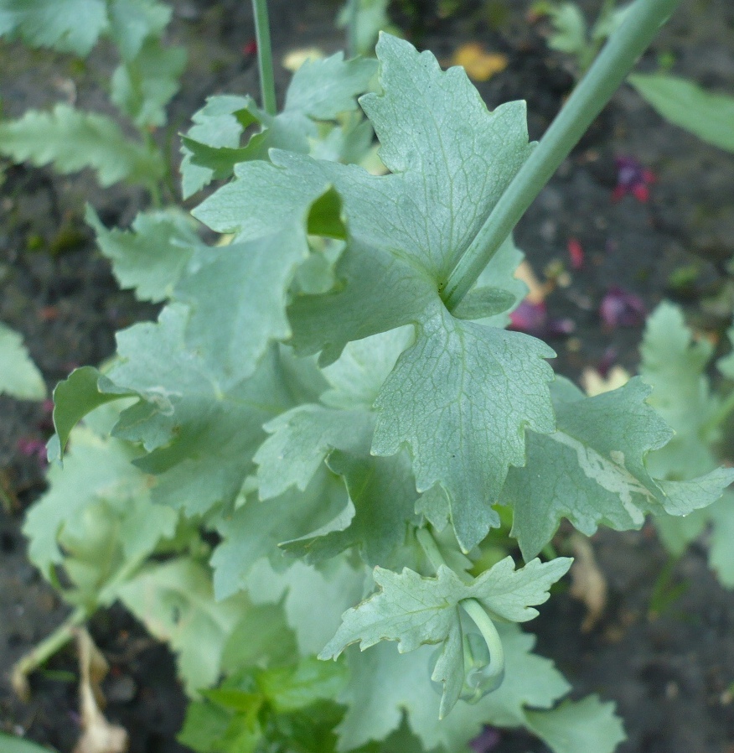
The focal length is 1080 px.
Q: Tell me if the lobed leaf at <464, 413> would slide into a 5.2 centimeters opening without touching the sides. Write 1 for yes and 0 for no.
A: 0
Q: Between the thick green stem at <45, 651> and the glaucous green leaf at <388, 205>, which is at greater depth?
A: The thick green stem lies farther out.
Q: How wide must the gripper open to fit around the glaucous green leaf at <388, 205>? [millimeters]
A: Approximately 90 millimeters.
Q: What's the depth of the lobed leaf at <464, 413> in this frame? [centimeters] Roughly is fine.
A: It's 33 centimeters away.
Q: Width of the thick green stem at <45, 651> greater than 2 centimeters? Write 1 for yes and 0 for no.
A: 0
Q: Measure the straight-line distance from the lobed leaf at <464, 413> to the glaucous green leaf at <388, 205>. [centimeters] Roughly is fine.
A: It comes to 7 centimeters.
